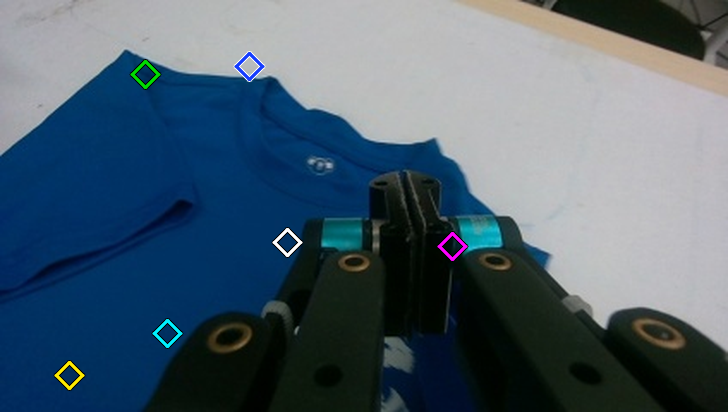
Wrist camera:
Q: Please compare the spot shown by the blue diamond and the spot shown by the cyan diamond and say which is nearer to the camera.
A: the spot shown by the cyan diamond
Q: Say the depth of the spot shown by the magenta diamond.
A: about 3.3 inches
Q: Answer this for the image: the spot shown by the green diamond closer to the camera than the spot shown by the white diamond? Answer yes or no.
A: no
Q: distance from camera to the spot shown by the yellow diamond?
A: about 6.2 inches
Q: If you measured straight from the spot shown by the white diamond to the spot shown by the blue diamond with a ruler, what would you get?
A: about 6.0 inches
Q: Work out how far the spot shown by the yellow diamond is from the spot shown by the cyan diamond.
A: about 1.6 inches
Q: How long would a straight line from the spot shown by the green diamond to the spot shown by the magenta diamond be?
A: about 10.5 inches
